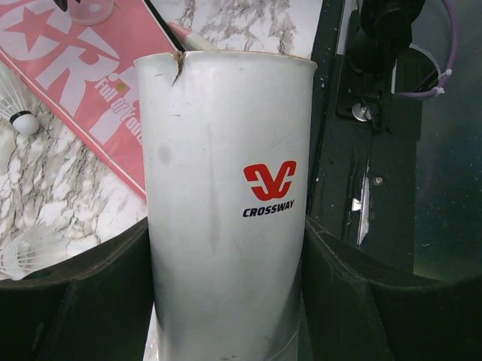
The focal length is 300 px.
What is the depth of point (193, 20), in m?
0.457
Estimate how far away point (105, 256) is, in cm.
9.1
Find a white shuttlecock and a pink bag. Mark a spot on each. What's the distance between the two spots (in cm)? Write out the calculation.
White shuttlecock: at (13, 110), depth ≈ 36.4 cm
Pink bag: at (77, 67), depth ≈ 38.4 cm
Difference in the image plane ≈ 9.3 cm
Depth difference = 38.4 - 36.4 = 2.0 cm
Distance = √(difference in the image plane² + depth difference²) = √(9.3² + 2.0²) = 9.5 cm
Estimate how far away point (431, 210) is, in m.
0.351
